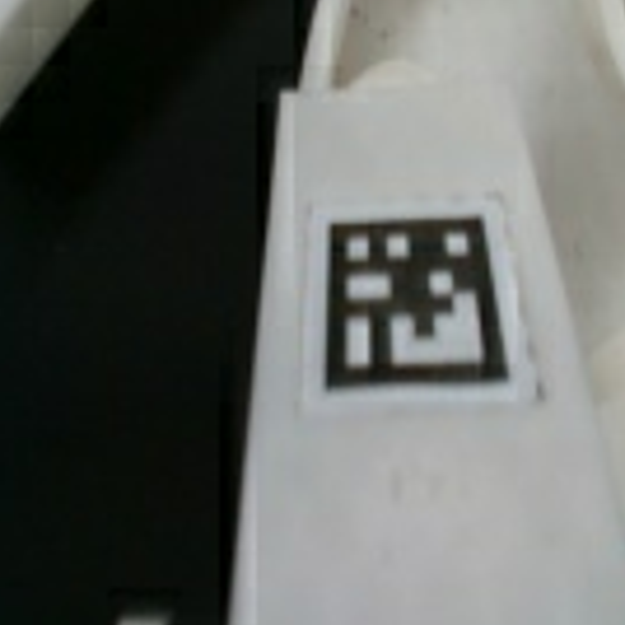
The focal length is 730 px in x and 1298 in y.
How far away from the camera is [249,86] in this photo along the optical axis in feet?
0.51

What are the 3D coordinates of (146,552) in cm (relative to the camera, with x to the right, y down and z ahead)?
(-3.8, 3.1, 17.6)

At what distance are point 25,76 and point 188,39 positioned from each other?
33 mm

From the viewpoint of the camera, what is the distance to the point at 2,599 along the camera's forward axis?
0.18m

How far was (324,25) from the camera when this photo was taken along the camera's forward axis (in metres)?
0.14

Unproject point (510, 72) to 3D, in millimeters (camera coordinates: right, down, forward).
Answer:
(39, -26, 141)

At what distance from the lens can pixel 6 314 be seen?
173 mm

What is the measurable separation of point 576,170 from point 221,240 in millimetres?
75

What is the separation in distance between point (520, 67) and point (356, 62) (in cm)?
3.2

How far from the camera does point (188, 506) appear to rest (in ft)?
0.57

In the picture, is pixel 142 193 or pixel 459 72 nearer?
pixel 459 72

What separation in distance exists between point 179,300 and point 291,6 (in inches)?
1.74

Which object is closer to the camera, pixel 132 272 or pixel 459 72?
pixel 459 72

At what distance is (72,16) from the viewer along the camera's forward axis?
0.16m

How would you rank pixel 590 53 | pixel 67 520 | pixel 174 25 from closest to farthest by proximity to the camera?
pixel 590 53 < pixel 174 25 < pixel 67 520

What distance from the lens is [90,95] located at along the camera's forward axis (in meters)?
0.16

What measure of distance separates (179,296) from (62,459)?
0.04 meters

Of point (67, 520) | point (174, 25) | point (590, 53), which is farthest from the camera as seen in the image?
point (67, 520)

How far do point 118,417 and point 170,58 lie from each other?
1.88 inches

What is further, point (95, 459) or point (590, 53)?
point (95, 459)

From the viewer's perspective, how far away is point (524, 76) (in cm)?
14.1

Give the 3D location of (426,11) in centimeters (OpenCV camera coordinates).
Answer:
(2.2, -3.3, 14.2)

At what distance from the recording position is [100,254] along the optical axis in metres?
0.17
